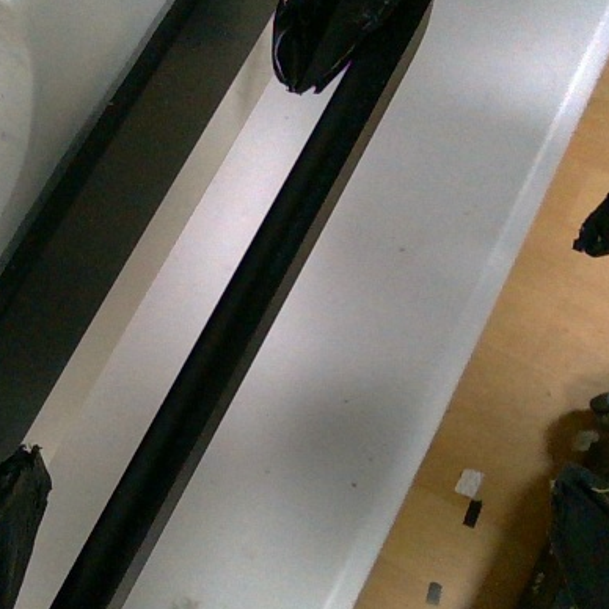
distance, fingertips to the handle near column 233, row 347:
2.0 cm
